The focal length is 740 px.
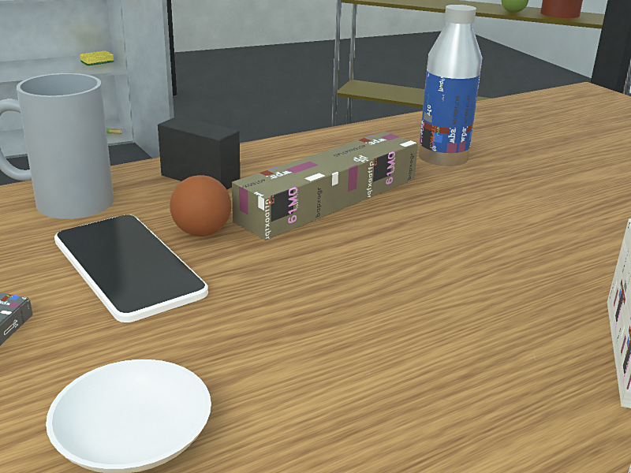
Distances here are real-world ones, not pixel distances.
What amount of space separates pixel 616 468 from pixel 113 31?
248.7cm

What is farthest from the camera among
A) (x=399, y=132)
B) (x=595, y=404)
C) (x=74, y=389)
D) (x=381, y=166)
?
(x=399, y=132)

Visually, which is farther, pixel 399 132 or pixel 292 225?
pixel 399 132

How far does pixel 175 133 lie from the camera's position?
709 millimetres

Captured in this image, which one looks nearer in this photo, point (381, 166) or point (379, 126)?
point (381, 166)

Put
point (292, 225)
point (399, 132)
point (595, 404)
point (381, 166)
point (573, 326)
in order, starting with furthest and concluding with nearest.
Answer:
point (399, 132) → point (381, 166) → point (292, 225) → point (573, 326) → point (595, 404)

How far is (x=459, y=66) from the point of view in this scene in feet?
2.42

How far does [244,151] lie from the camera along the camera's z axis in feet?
2.65

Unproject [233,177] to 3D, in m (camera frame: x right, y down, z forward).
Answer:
(-0.080, -0.057, 0.721)

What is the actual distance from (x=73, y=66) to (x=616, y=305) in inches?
91.82

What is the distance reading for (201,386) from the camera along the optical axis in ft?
1.40

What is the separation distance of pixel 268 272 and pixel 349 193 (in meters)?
0.14

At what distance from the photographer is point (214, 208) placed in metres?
0.60

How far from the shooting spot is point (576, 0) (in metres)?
1.94

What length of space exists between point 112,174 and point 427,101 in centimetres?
33.2

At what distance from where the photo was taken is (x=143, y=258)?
580 millimetres

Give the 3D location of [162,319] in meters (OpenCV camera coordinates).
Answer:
(-0.109, 0.059, 0.522)

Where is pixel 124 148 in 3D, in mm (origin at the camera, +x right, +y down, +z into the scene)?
(-663, -305, 2552)

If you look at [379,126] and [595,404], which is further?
[379,126]

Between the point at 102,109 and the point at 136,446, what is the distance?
1.105 feet

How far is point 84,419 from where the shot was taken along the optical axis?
1.382ft

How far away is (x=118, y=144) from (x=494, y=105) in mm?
1859

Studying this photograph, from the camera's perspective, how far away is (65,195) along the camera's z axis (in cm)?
64.3
